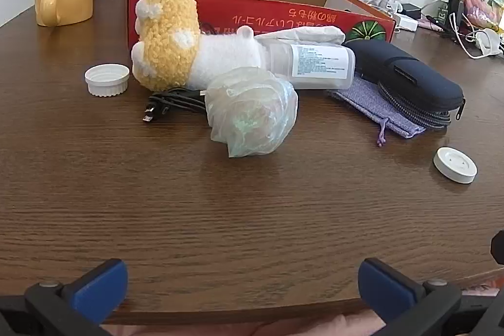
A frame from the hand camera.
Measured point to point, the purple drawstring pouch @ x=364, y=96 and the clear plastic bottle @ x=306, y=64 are 0.07 m apart.
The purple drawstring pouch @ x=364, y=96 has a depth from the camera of 0.34 m.
